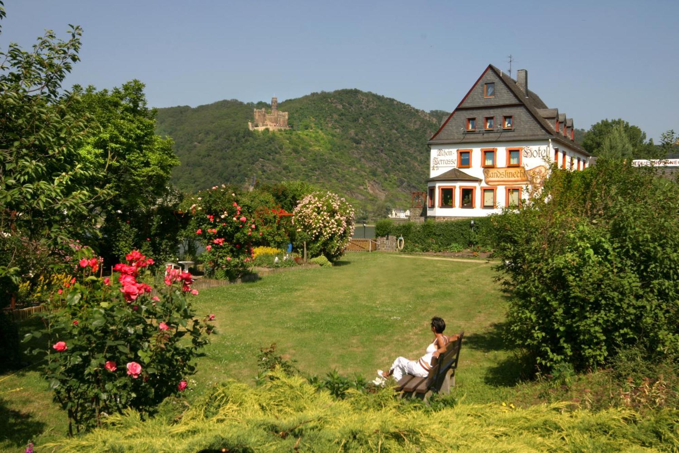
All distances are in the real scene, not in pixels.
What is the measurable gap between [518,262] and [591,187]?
1814mm

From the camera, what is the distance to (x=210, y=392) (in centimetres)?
402

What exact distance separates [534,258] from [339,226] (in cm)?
1855

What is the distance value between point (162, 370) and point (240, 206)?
14597 millimetres

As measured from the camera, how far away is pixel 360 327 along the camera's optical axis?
1209 centimetres

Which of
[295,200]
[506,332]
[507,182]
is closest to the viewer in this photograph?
[506,332]

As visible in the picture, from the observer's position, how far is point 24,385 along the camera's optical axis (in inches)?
303

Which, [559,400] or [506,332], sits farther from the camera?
[506,332]

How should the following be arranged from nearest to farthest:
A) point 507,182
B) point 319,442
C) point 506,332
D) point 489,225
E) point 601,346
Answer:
1. point 319,442
2. point 601,346
3. point 506,332
4. point 489,225
5. point 507,182

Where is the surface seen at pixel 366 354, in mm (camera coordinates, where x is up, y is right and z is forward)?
(-2410, 502, 9945)

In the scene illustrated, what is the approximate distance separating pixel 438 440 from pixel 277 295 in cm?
1347

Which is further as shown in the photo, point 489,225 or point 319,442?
point 489,225

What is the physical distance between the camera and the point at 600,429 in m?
3.77

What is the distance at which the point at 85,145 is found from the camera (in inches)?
696

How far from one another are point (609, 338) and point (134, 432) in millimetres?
5646

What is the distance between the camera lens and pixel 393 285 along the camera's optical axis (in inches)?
754

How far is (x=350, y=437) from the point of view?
3.11 m

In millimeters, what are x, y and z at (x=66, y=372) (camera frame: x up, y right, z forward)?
(-1169, -2178, 4219)

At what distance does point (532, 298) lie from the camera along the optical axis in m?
7.15

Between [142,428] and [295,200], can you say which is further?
[295,200]

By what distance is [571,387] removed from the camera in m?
6.14

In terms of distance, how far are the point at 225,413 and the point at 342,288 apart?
14.5 meters

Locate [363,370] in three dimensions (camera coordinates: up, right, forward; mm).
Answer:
(-2440, 411, 8953)
